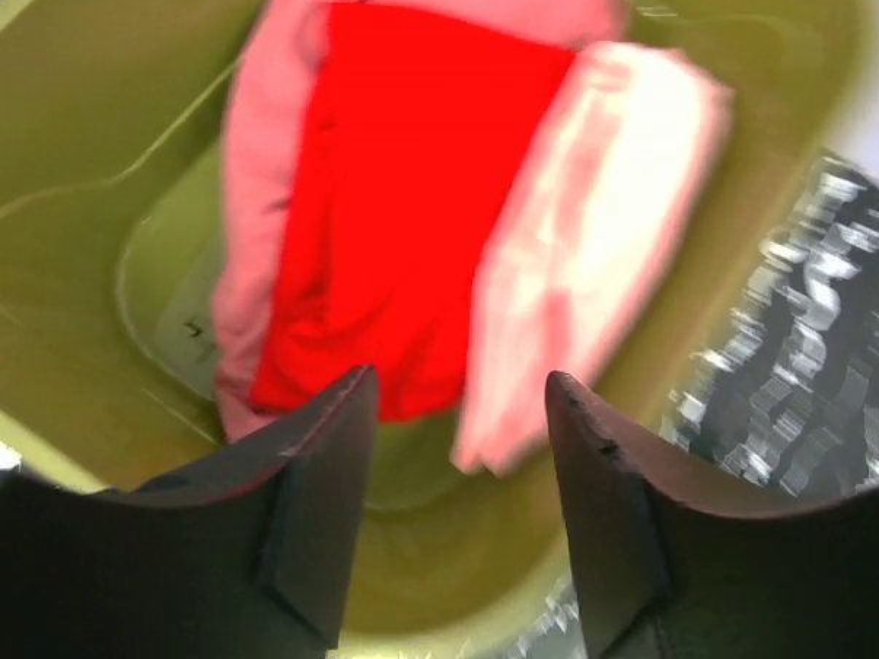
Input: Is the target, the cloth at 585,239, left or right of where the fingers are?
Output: right
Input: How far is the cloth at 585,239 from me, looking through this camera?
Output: roughly 268 mm
